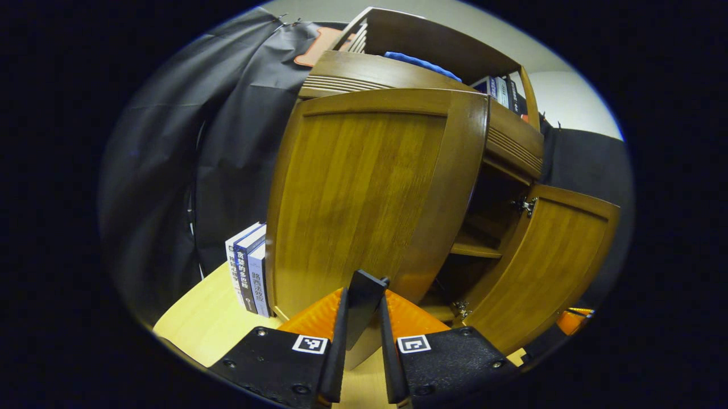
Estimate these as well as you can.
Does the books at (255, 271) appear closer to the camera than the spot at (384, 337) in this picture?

No.

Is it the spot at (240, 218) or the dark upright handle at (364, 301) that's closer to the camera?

dark upright handle at (364, 301)

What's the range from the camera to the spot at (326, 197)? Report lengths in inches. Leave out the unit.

7.6

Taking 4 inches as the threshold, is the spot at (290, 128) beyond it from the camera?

Yes.

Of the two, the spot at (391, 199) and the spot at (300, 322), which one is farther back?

spot at (391, 199)

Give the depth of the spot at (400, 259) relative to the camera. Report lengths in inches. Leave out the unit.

5.5

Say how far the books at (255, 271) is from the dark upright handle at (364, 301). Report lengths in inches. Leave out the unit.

12.9

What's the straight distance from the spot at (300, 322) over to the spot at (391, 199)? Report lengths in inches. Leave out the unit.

4.7

